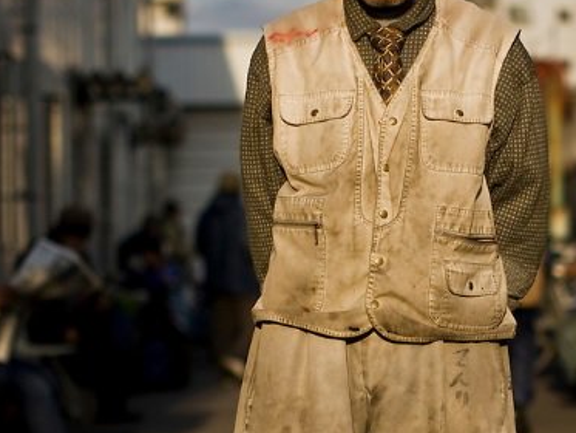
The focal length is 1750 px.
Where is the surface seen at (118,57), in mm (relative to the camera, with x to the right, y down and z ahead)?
(-2885, -2690, 30419)

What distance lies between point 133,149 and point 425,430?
29.5 metres

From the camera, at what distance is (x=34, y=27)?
19.6m

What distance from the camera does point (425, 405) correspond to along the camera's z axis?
4075mm

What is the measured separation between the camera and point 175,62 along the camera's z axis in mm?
43758

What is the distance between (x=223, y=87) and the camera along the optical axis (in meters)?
43.2

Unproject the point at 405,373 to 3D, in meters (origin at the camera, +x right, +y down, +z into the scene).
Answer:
(0.27, 0.36, 4.07)

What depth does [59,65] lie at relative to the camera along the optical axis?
2248cm

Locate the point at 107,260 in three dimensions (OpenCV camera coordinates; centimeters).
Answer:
(-289, 71, 2845)

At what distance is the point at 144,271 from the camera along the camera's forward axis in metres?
17.7

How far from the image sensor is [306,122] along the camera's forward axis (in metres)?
4.04

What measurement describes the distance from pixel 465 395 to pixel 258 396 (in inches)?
19.1

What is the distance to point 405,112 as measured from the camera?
4.03 metres

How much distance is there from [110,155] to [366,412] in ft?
83.3

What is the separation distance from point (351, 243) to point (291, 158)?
0.24 meters

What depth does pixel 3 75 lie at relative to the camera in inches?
727

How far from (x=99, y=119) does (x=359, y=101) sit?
78.7ft

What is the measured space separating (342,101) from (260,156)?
0.88 feet
